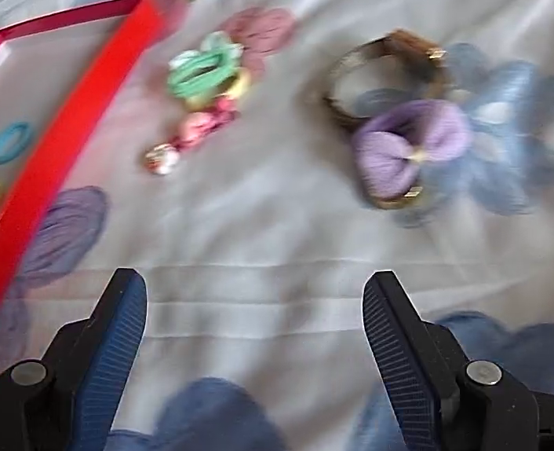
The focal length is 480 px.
When you look at this picture and think about how far things are from the camera, which would you say is nearer, point (377,321) or point (541,261)? -> point (377,321)
Compare the depth of point (228,240) and point (241,145). Which is farther? -> point (241,145)
For my depth test, please say which of point (338,166) and point (314,422) is the farther object. -> point (338,166)
Distance of point (111,269) from camera < 100 millimetres? -> No.
